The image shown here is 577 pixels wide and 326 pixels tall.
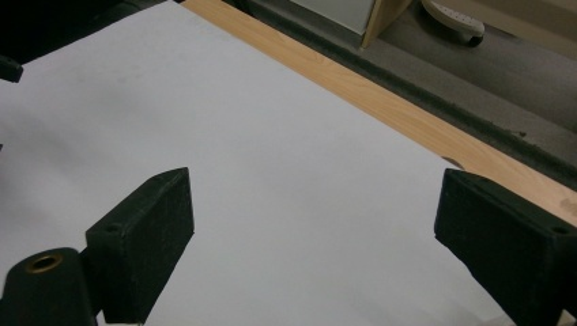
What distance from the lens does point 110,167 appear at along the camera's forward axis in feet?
1.085

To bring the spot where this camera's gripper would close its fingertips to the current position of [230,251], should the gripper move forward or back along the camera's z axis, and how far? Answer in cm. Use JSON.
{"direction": "forward", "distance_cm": 17.9}

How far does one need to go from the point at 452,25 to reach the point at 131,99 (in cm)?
174.8

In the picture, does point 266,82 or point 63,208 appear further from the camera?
point 266,82

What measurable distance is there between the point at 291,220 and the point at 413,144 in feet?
0.635

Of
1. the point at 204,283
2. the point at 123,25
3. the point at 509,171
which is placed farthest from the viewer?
the point at 123,25

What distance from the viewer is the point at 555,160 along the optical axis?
122.1 cm

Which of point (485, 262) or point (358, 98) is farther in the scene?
point (358, 98)

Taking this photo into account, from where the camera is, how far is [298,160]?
35.6cm

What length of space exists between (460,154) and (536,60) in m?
1.707

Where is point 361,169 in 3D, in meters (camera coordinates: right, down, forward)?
(0.088, 0.008, 0.357)

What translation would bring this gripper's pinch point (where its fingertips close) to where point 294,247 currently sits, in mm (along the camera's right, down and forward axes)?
(-2, 80, 186)

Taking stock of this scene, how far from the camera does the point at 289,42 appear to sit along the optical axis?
0.512m

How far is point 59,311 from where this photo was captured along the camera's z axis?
49 millimetres

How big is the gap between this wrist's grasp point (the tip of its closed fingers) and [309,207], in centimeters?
21.6

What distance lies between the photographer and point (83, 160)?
33.3 cm

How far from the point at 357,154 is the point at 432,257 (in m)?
0.141

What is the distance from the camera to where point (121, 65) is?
0.421 metres

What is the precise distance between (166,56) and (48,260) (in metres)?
0.438

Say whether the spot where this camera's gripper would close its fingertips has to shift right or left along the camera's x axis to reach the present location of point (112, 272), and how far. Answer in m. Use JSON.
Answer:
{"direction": "left", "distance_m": 0.046}

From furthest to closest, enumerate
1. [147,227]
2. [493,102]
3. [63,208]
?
[493,102] → [63,208] → [147,227]

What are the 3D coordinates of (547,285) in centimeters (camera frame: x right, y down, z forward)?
(5.6, 2.7, 6.3)

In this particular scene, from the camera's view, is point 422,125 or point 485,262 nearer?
point 485,262

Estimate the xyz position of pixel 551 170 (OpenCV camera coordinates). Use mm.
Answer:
(1074, 32, 1195)

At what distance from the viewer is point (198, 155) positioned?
34.9 centimetres

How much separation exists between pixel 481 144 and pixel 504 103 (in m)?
1.237

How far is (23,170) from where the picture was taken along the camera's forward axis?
31.9 cm
